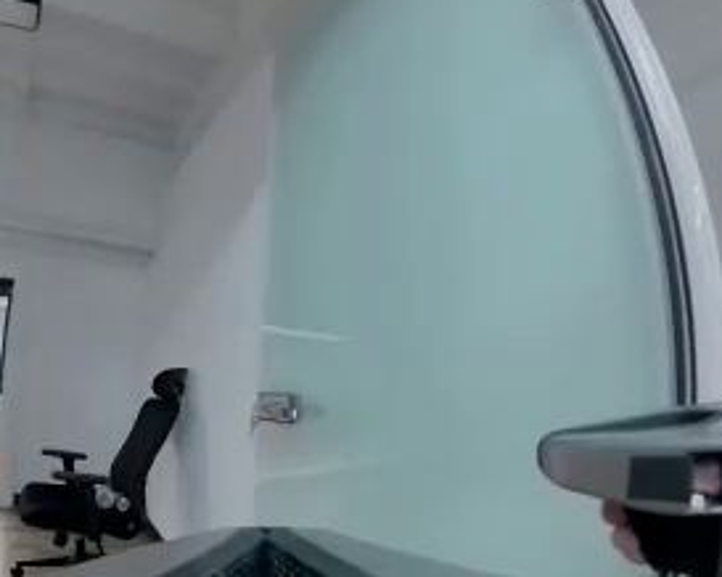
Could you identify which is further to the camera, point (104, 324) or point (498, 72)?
point (104, 324)

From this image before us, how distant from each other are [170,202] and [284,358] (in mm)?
2108

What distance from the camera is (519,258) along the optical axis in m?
0.612

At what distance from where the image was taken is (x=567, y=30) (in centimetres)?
58.9

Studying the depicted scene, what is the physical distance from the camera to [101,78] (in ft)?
8.110

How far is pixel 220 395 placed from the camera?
1537 mm

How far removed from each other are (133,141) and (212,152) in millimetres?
1452

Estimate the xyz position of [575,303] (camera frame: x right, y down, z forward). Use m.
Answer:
(0.293, 0.016, 0.540)

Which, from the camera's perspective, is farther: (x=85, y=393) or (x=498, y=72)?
(x=85, y=393)

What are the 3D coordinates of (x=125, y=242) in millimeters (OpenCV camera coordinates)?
(-1697, -375, 2582)

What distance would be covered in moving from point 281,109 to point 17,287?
2543 millimetres

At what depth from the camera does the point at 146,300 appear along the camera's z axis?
9.006 feet

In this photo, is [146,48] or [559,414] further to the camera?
[146,48]

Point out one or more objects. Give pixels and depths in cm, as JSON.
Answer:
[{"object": "door", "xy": [466, 310], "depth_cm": 66.2}]

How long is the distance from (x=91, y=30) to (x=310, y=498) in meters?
3.059

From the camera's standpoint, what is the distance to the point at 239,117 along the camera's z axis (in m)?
1.814

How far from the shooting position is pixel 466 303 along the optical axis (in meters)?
0.665

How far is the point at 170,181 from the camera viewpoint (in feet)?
9.072
